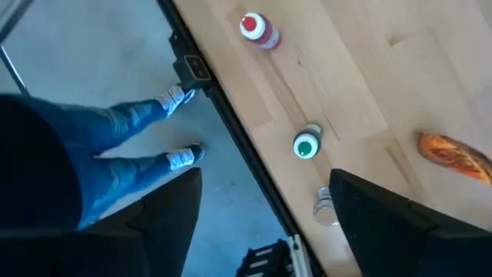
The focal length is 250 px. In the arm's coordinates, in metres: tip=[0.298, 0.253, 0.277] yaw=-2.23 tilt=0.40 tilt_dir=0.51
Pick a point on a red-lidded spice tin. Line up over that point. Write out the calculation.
Red-lidded spice tin: at (260, 31)
Going straight down, the gripper lands at: (322, 112)
Offset right in the picture ≈ -0.068 m
Offset up in the picture ≈ 0.101 m
Picture right, in the arm's axes = (cos(yaw), sin(yaw)) = (cos(-2.23), sin(-2.23)) = (-0.612, -0.790)
Picture up, in the arm's axes = (-sin(yaw), cos(yaw)) = (0.790, -0.612)
Move = offset right × picture right + offset up × picture up = -0.068 × (-0.612, -0.790) + 0.101 × (0.790, -0.612) = (0.121, -0.008) m
New position = tip + move = (0.298, 0.253) + (0.121, -0.008) = (0.419, 0.245) m
Length of the move = √(0.121² + (-0.008)²) = 0.121 m
Lined up before the move (within 0.02 m)? 0.121 ≥ 0.02, so no
